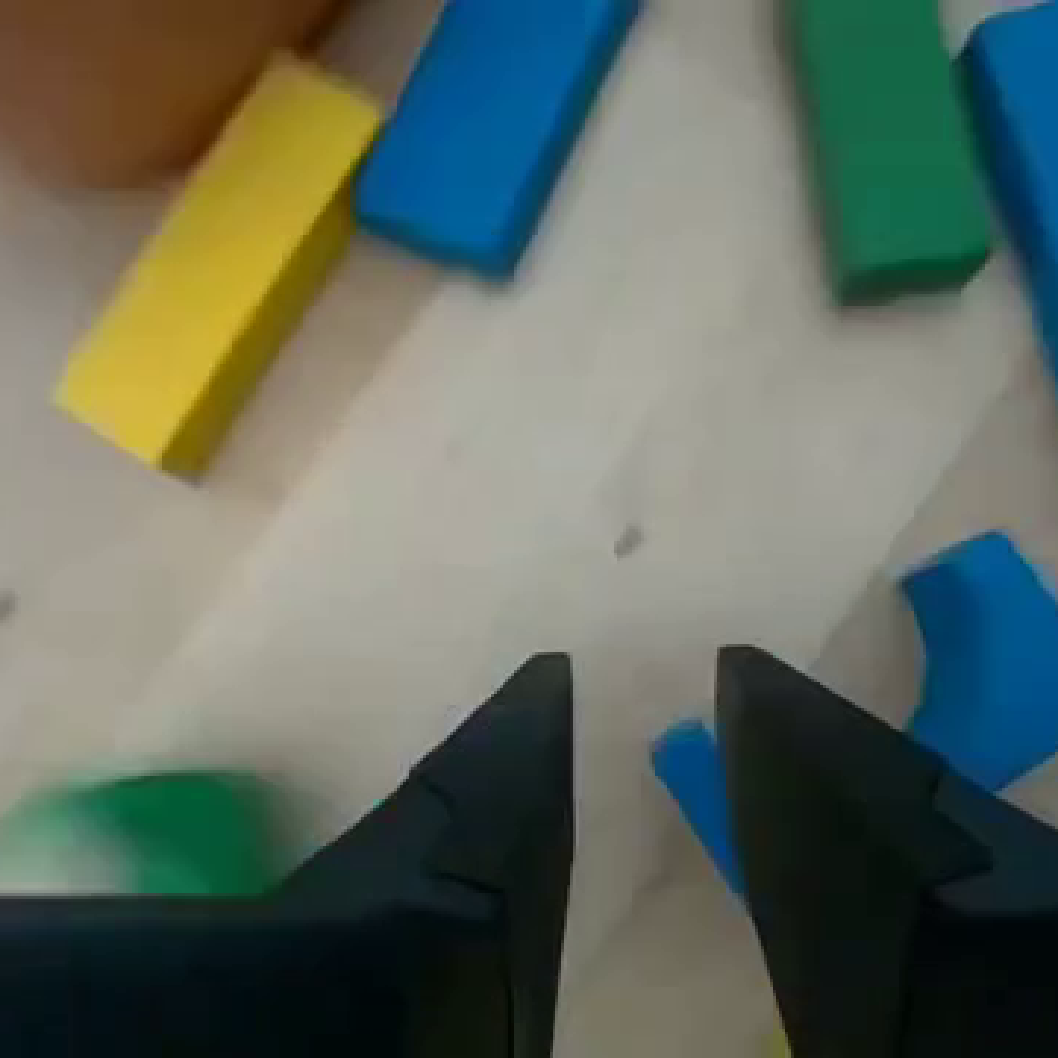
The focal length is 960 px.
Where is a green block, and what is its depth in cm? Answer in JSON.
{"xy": [900, 192], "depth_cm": 15.8}
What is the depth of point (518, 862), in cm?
6.6
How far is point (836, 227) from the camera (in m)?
0.16
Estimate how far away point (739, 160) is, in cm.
17.5
